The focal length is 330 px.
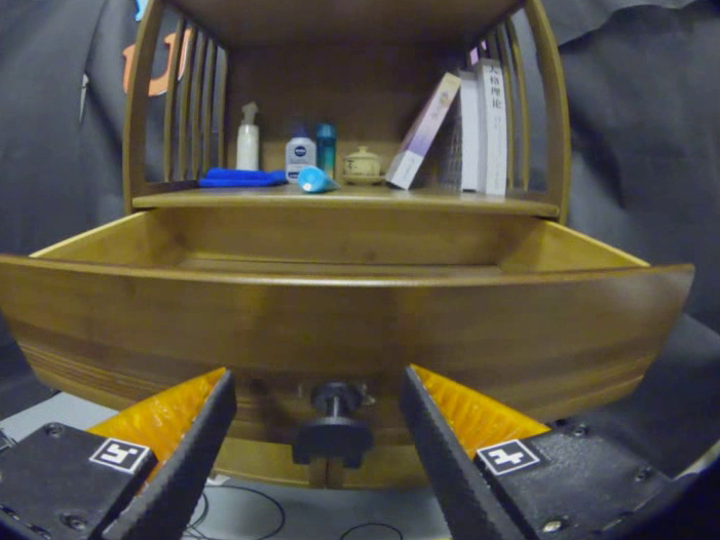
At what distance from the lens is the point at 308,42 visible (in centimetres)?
53.6

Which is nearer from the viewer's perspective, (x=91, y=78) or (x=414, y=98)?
(x=414, y=98)

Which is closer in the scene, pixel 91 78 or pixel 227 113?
pixel 227 113

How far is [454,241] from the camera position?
45.7cm

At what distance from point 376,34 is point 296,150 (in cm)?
33.6

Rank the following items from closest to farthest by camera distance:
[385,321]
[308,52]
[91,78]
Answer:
[385,321], [308,52], [91,78]

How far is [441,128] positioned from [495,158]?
18.1 centimetres

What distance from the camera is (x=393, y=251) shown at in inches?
18.08

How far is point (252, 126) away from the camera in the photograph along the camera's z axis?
0.586 meters

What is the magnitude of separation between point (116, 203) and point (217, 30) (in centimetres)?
80.4

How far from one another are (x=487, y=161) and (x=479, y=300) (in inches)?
16.78

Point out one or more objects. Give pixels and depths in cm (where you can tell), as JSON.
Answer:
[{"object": "drawer knob", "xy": [333, 428]}, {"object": "countertop", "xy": [347, 201], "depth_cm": 34.3}, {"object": "spray bottle", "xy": [248, 140], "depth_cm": 58.9}, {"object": "cabinet", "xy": [345, 2], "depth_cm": 36.4}]

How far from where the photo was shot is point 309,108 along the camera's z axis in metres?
0.615

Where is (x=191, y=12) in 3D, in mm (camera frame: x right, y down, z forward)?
(-272, -497, 326)

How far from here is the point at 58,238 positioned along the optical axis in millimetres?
768

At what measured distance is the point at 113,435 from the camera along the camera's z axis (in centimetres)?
7.0

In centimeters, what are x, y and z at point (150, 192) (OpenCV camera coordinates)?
(-28.1, -11.6, 36.9)

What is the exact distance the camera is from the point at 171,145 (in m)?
0.403
